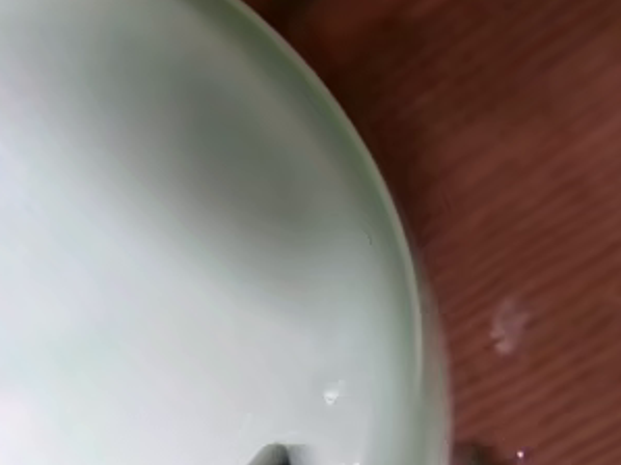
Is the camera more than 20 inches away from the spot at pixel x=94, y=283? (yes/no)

no

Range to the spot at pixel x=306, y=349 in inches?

roughly 6.1 inches

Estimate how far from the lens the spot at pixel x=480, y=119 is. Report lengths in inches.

roughly 6.1 inches

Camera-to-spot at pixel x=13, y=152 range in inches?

roughly 6.0 inches

